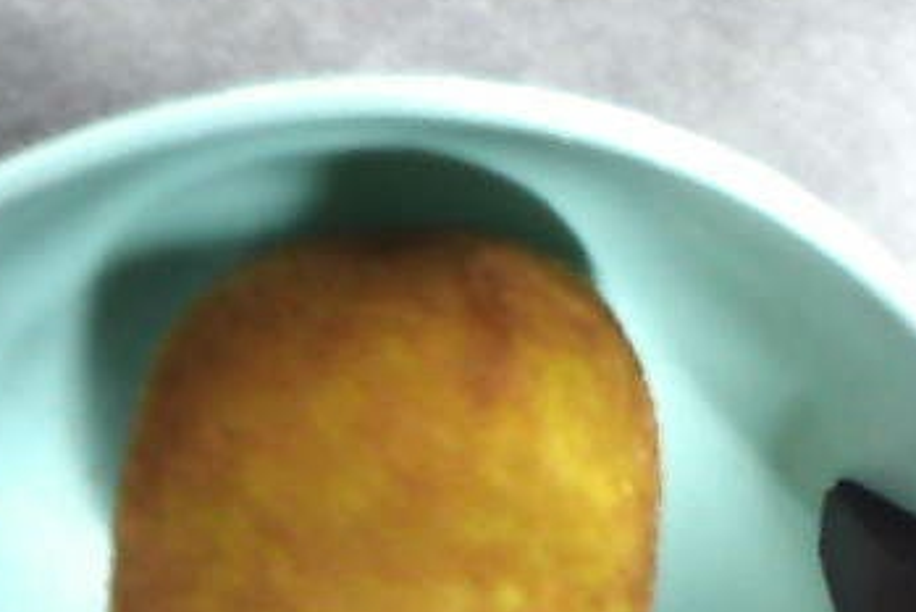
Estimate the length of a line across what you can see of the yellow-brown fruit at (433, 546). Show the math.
Physical size ≈ 5.5 cm
Edge pixels: (114, 546), (657, 546)
Size in pixels = 657 − 114 = 543 px
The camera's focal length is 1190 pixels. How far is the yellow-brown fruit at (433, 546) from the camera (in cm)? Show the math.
Distance from the camera = focal length × physical size / size in pixels = 1190 × 5.5 / 543 = 12.1 cm
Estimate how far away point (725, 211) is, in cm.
12.1
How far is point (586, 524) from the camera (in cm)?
11.5
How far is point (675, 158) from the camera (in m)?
0.122
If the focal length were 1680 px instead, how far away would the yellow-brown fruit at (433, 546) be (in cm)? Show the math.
Distance from the camera = focal length × physical size / size in pixels = 1680 × 5.5 / 543 = 17.0 cm
